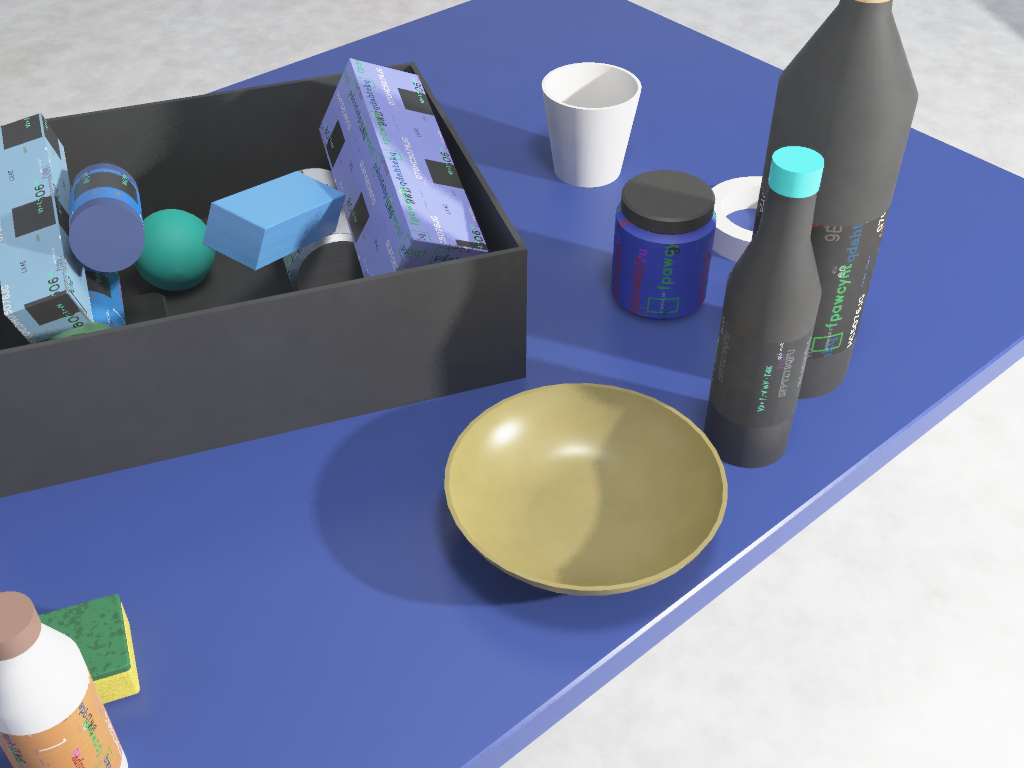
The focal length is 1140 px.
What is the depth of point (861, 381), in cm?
87.2
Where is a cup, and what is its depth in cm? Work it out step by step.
Pixel: (589, 131)
Edge pixels: (591, 63), (591, 186)
Size in the image = 186 − 63 = 123 px
Real size ≈ 11.7 cm
Distance from the camera = focal length × real size ÷ size in the image = 1140 × 11.7 ÷ 123 = 108.4 cm
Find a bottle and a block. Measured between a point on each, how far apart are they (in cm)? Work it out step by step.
Bottle: pixel (105, 218), depth ≈ 78.0 cm
Block: pixel (273, 219), depth ≈ 79.0 cm
Offset in the image plane ≈ 11.3 cm
Depth offset = 79.0 − 78.0 = 1.0 cm
Distance = √(offset in the image plane² + depth offset²) = √(11.3² + 1.0²) = 11.3 cm
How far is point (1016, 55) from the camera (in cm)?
293.0
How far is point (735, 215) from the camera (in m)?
1.041
